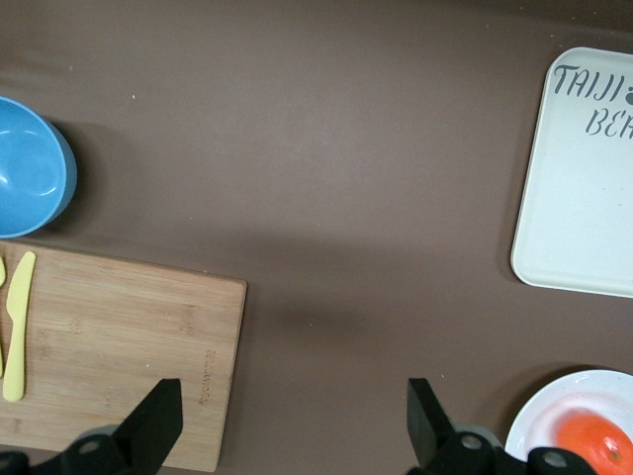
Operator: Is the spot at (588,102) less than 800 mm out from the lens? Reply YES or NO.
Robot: YES
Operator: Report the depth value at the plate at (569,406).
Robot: About 470 mm.
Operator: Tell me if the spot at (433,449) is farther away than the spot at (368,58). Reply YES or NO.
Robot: NO
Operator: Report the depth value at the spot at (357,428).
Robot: Its depth is about 473 mm.
